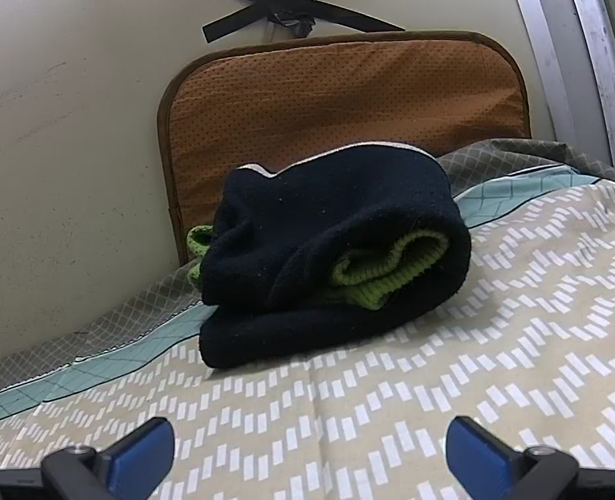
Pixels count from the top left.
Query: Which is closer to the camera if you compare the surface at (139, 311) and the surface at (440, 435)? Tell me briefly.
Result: The surface at (440, 435), it seems.
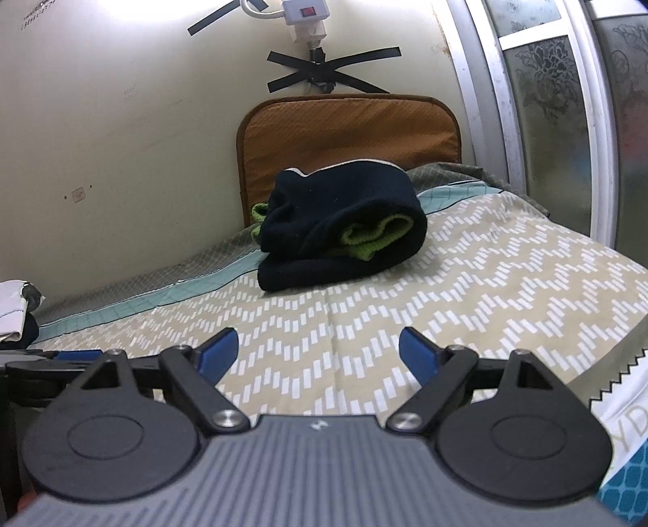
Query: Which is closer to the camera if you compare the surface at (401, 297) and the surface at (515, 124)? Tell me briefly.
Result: The surface at (401, 297), it seems.
